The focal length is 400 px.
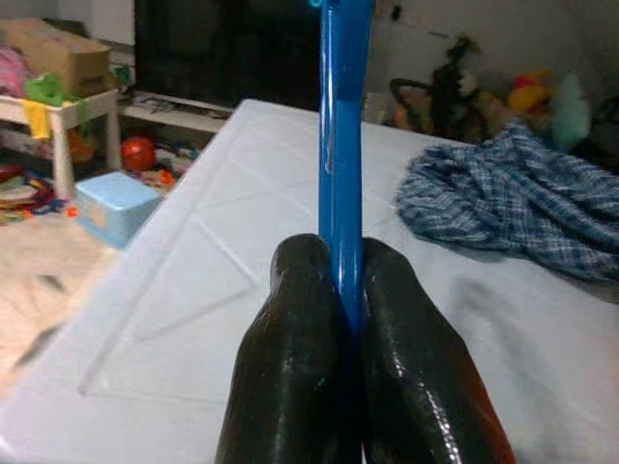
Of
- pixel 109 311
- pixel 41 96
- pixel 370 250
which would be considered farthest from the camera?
pixel 41 96

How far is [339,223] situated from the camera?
0.09 metres

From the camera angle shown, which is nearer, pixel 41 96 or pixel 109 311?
pixel 109 311

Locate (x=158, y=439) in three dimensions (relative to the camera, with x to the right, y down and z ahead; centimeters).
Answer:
(-6.7, 9.1, 17.0)

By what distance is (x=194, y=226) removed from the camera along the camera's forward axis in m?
0.33

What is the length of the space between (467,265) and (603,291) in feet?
0.49

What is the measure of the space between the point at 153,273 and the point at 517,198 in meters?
0.36

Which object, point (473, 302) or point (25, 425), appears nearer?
point (25, 425)

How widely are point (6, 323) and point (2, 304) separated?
0.272 ft

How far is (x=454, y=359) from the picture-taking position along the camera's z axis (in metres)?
0.06

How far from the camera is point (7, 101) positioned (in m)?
1.41

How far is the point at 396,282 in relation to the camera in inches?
2.92

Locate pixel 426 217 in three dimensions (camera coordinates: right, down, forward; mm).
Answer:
(112, -13, 386)

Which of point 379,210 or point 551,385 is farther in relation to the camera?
point 379,210

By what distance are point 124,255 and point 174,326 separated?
0.266 feet

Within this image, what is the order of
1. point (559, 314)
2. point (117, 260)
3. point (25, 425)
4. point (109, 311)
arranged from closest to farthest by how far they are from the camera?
point (25, 425) < point (109, 311) < point (117, 260) < point (559, 314)

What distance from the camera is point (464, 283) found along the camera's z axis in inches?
13.46

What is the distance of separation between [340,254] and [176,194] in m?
0.33

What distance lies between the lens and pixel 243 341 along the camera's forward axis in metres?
0.07

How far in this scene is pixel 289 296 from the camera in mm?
69

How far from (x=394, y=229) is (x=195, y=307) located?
22.9 cm

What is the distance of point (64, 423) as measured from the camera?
0.550ft

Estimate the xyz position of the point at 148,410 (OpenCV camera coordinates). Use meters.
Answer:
(-0.076, 0.083, 0.180)
